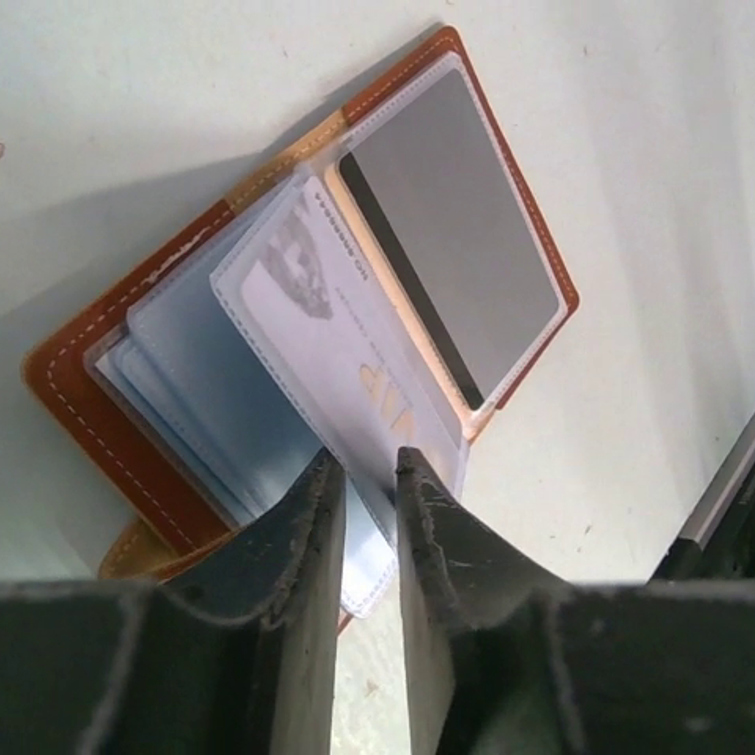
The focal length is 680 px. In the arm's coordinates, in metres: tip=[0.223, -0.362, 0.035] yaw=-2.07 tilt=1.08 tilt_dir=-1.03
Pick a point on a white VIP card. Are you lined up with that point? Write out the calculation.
White VIP card: pixel (305, 302)
Going straight down, the gripper lands at: (369, 460)
Gap right in the picture ≈ -0.017 m
Gap up in the picture ≈ 0.034 m
Picture right, in the arm's axes = (cos(yaw), sin(yaw)) = (cos(-2.07), sin(-2.07)) = (-0.479, -0.878)
Picture up, in the arm's axes = (-sin(yaw), cos(yaw)) = (0.878, -0.479)
Move = gap right · picture right + gap up · picture up = -0.017 · (-0.479, -0.878) + 0.034 · (0.878, -0.479) = (0.038, -0.001) m
Target = tip + move = (0.223, -0.362) + (0.038, -0.001) = (0.261, -0.363) m
Distance to move = √(0.038² + (-0.001)²) = 0.038 m
Lined up (within 0.02 m)? 0.038 ≥ 0.02, so no
